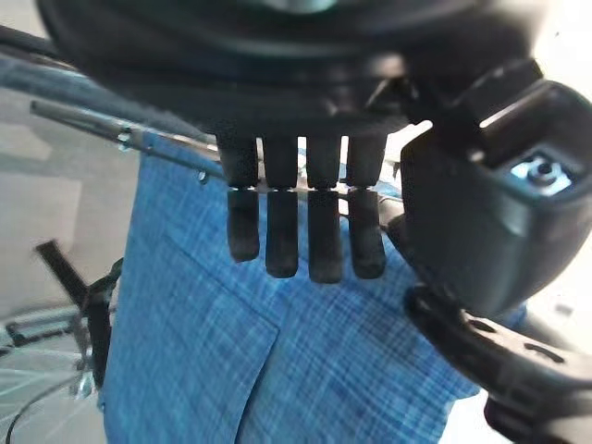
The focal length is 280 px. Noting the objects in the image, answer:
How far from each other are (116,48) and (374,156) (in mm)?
94

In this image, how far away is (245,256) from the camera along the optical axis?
0.124m

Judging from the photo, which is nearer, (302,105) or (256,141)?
(302,105)

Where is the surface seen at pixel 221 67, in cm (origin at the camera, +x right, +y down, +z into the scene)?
(-1.5, -2.7, 4.6)

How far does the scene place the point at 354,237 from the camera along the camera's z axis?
125mm

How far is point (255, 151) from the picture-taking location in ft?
0.386

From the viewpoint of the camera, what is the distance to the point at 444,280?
0.241ft

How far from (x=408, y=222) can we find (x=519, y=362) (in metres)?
0.040

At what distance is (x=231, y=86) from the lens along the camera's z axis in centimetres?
5.1

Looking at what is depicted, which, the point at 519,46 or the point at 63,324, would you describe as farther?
the point at 63,324

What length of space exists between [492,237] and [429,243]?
0.058ft

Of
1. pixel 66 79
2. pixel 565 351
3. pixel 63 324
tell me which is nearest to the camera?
pixel 565 351

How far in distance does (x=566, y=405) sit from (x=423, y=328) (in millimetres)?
35

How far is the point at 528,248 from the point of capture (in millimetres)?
51

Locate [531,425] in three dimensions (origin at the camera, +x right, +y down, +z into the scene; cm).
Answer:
(4.9, 4.3, 6.1)

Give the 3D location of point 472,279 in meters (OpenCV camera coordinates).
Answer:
(0.038, 0.011, 0.065)

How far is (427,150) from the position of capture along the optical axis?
0.062 m

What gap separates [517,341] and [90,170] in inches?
30.90

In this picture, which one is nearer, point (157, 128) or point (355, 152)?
point (355, 152)

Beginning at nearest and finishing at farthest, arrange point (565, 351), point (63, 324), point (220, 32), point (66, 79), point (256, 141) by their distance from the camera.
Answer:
1. point (220, 32)
2. point (565, 351)
3. point (256, 141)
4. point (66, 79)
5. point (63, 324)

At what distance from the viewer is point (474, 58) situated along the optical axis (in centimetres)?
4.7

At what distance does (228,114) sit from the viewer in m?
0.061

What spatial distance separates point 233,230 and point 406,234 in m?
0.075
